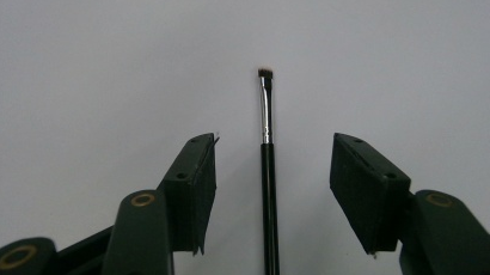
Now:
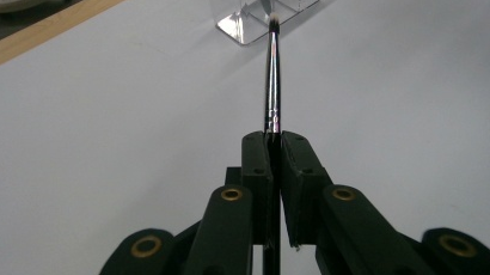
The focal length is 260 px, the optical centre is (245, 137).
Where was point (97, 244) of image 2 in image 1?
[97, 157]
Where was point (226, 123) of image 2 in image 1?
[253, 8]
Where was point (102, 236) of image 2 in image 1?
[102, 147]
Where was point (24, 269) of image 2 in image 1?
[11, 184]
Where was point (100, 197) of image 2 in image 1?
[94, 102]
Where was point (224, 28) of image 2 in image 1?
out of view
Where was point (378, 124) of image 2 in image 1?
[457, 13]
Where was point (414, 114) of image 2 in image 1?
out of view
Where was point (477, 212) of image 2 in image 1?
out of view
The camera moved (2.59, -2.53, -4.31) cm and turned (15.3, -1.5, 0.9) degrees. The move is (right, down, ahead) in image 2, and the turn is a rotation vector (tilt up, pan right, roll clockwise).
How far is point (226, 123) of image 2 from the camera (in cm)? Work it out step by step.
Same point in image 1: (253, 8)
Lens distortion: small
Corrected for the turn = (253, 8) rotated by (-15.3, 1.5, -0.9) degrees = (258, 86)
Disparity in y = 86 - 123 = -37 px
Pixels from centre = 86 - 137 = -51 px
Depth = (focal length * move down - pixels from centre * move ahead) / disparity = (260 * (-2.53) - (-51) * (-4.31)) / (-37) = (-657.8 - 219.81) / (-37) = -877.61 / (-37) = 23.7 cm
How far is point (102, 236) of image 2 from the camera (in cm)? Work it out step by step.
Same point in image 1: (102, 147)
Lens distortion: small
Corrected for the turn = (102, 147) rotated by (-15.3, 1.5, -0.9) degrees = (105, 221)
Disparity in y = 221 - 236 = -15 px
Pixels from centre = 221 - 137 = 84 px
Depth = (focal length * move down - pixels from centre * move ahead) / disparity = (260 * (-2.53) - 84 * (-4.31)) / (-15) = (-657.8 - (-362.04)) / (-15) = -295.76 / (-15) = 19.7 cm
